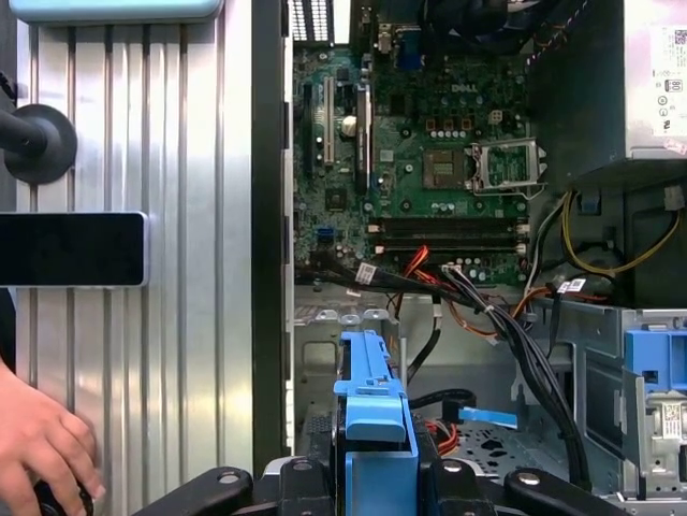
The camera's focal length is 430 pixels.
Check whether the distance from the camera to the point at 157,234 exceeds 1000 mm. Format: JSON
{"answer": false}
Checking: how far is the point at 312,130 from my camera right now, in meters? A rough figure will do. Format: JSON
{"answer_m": 0.43}
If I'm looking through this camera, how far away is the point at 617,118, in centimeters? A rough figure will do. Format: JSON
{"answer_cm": 31}
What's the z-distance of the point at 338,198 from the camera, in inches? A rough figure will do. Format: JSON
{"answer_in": 17}
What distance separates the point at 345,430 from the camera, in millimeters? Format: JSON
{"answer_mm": 128}
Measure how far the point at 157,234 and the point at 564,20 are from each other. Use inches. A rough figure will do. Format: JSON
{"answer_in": 17}
